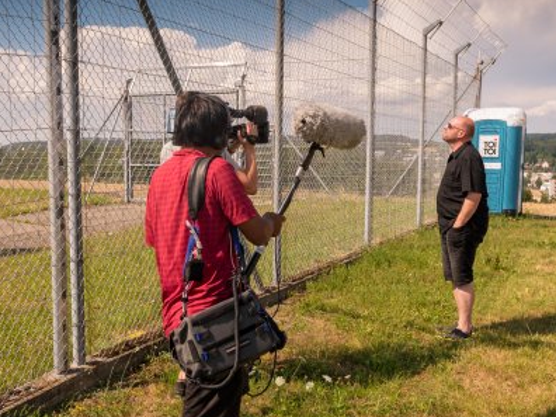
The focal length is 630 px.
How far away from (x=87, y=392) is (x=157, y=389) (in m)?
0.45

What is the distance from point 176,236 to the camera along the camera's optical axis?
246 centimetres

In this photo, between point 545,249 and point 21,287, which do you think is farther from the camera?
point 545,249

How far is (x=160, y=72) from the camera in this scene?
444 centimetres

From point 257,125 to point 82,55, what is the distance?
1.41 meters

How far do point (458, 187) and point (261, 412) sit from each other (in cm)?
276

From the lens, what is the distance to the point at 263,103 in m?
6.05

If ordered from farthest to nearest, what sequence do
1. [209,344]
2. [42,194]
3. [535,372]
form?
[535,372] > [42,194] > [209,344]

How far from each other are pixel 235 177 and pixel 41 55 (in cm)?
179

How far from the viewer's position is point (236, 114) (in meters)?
2.96

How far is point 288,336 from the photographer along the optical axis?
205 inches

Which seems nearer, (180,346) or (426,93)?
(180,346)

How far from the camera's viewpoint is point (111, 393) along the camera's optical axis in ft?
12.8

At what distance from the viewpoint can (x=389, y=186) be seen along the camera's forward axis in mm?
9899

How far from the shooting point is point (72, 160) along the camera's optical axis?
142 inches

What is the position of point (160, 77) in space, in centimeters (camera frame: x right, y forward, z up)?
(-83, 446, 92)

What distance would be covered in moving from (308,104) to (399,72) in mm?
6205

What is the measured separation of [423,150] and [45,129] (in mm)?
8340

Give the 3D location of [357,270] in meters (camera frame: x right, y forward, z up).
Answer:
(0.95, 7.55, -0.75)

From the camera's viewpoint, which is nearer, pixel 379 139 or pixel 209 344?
pixel 209 344

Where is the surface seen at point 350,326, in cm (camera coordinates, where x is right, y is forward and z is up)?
(64, 551, -105)

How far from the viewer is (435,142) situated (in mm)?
12115

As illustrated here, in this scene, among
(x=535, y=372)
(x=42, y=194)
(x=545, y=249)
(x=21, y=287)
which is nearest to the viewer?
(x=42, y=194)
